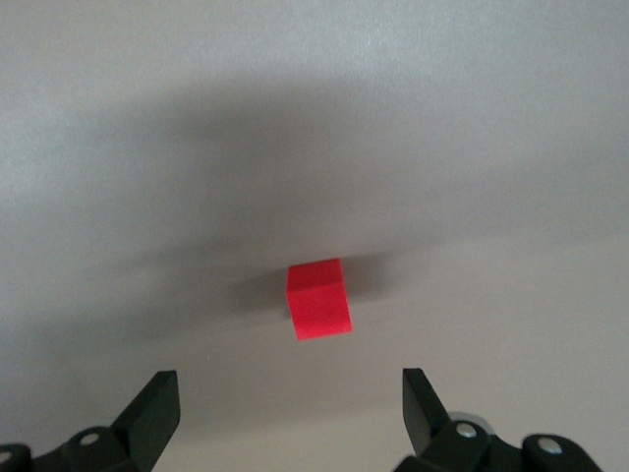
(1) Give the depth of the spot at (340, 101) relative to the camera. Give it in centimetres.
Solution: Looks like 21.6 cm.
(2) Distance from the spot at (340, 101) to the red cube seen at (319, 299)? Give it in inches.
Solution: 4.5 in
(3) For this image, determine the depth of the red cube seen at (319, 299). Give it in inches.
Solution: Somewhere near 8.9 in.
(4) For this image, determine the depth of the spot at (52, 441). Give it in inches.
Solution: Maybe 12.3 in.
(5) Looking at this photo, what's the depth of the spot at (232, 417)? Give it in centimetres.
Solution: Approximately 30.4 cm.
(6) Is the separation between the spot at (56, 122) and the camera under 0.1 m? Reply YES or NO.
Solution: NO.
